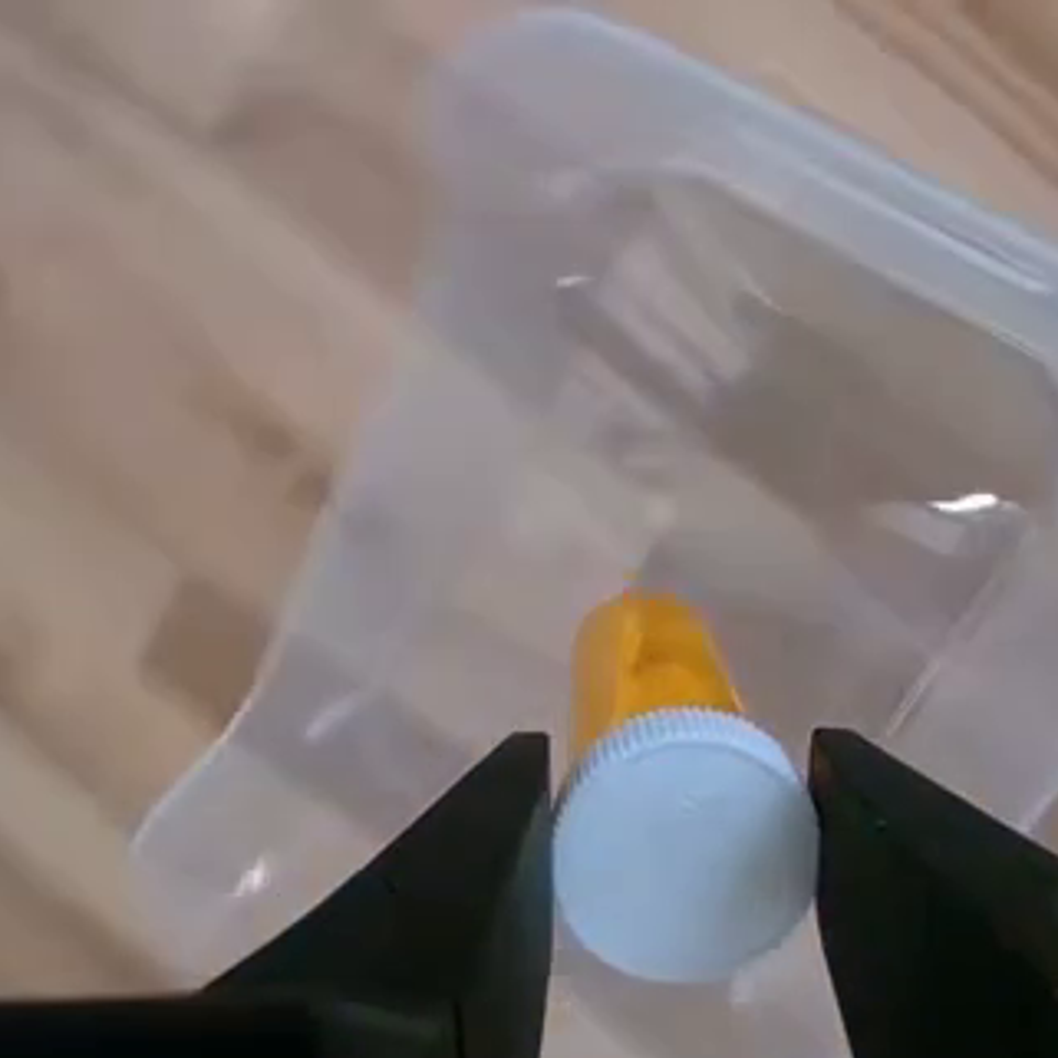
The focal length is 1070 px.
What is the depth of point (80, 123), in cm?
26.9
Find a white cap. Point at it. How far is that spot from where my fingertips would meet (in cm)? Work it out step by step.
Where the fingertips would meet: pixel (696, 773), depth ≈ 10.9 cm
White cap: pixel (683, 819), depth ≈ 9.5 cm
Forward = object depth - fingertip depth = 9.5 - 10.9 = -1.4 cm
Right of the fingertips ≈ -0.2 cm
Down from the fingertips ≈ 0.2 cm
Total distance = √(forward² + right² + down²) = √((-1.4)² + (-0.2)² + 0.2²) = 1.4 cm
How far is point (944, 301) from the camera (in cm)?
22.4
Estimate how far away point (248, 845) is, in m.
0.314
